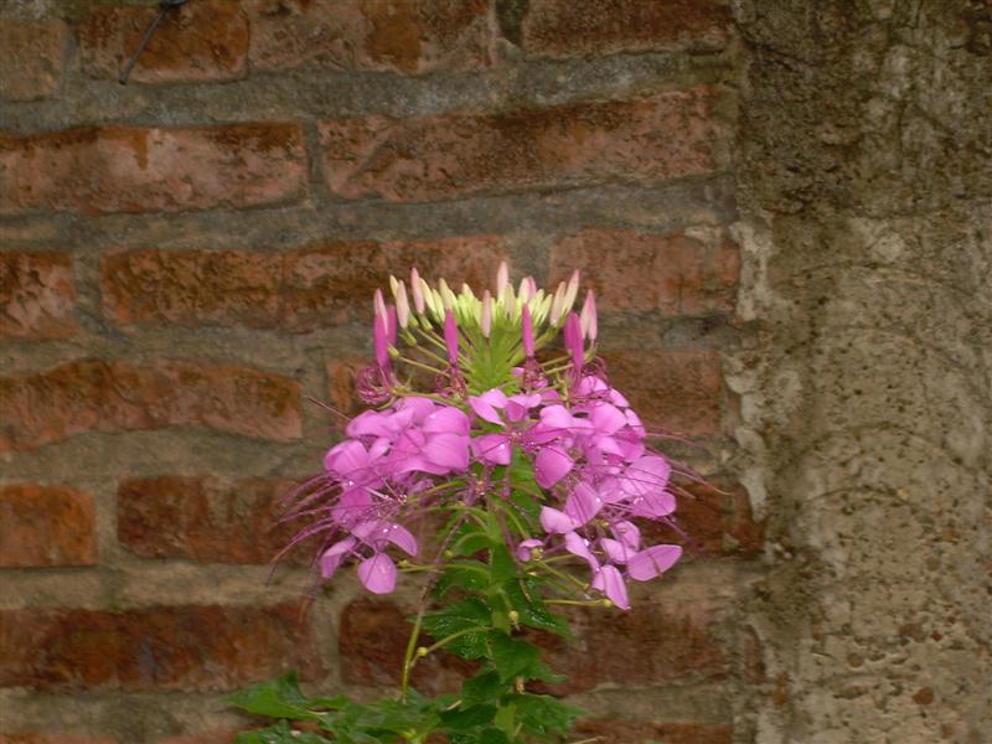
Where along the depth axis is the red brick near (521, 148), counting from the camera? 112.7cm
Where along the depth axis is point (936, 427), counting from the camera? 109.7cm
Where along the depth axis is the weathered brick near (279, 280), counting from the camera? 115.2cm
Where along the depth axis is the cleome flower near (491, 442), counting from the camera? 88.5cm
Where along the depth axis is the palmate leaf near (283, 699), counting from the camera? 97.1cm
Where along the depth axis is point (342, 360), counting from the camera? 114.6cm
